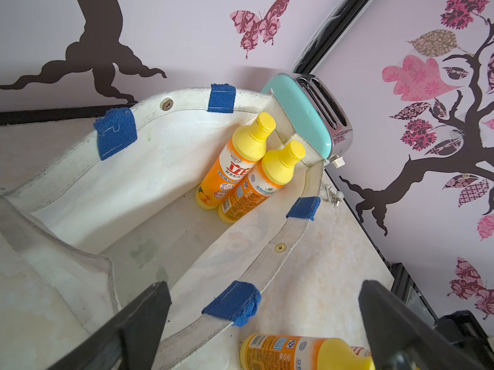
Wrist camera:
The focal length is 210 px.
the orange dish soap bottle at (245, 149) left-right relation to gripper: left
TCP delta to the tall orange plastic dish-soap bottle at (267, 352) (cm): right 0.8, down 25.7 and forward 9.6
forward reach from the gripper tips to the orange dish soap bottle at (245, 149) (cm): 21.5
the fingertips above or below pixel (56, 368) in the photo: above
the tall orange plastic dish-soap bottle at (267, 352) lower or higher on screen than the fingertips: lower
